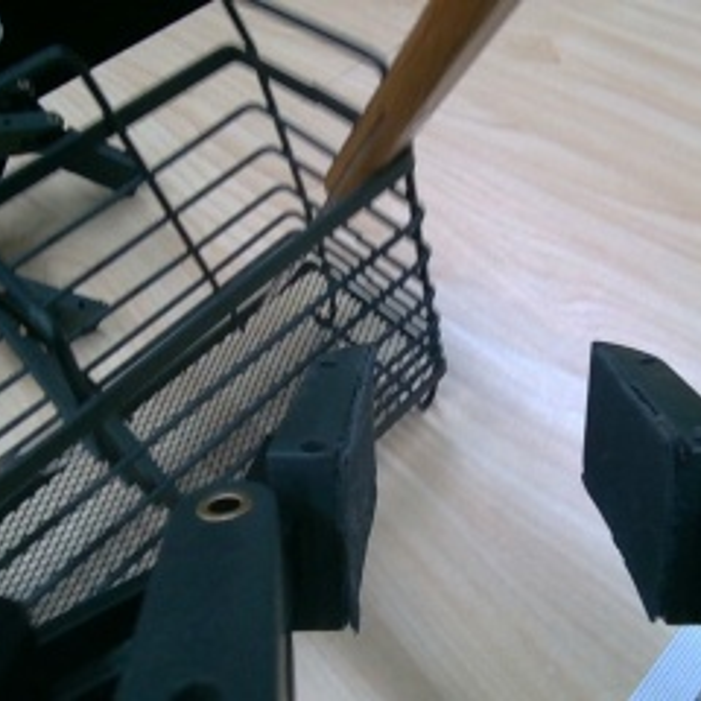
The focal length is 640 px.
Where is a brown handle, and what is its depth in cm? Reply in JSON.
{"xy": [422, 80], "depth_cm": 11.5}
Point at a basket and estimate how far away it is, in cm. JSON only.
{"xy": [89, 311], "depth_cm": 28.3}
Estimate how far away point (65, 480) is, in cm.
24.7
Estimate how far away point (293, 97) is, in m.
0.377
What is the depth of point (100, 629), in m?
0.062
